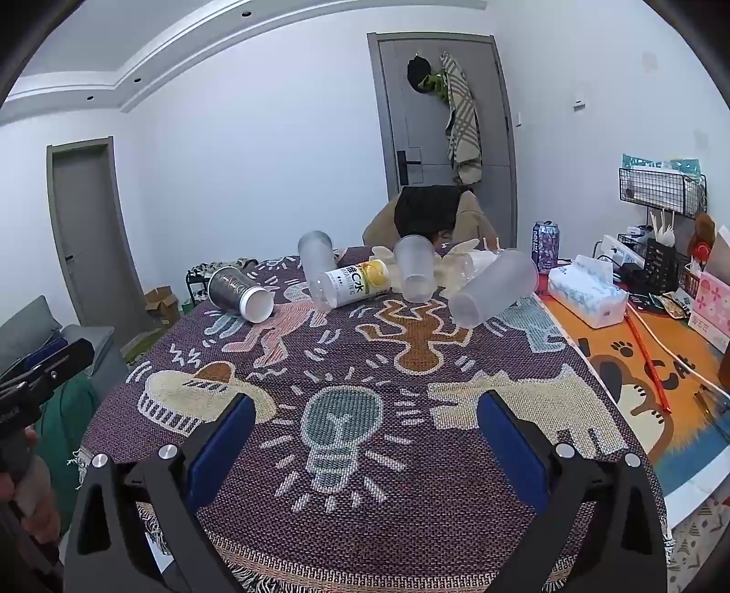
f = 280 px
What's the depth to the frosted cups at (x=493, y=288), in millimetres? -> 364mm.
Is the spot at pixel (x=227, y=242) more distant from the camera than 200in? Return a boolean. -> False
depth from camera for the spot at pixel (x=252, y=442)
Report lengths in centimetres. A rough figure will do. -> 24cm.
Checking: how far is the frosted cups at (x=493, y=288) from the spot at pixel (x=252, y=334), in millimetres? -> 374mm.
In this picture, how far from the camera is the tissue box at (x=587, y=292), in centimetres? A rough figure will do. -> 33cm.
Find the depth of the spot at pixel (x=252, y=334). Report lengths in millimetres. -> 430mm.
